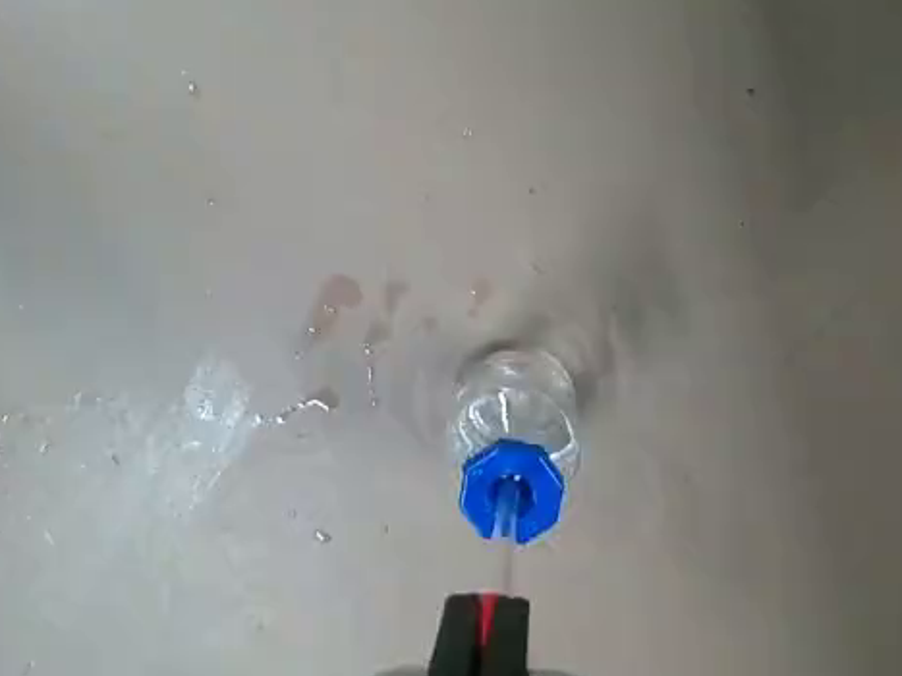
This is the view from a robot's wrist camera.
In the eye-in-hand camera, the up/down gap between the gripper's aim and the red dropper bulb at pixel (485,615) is 1 cm up.
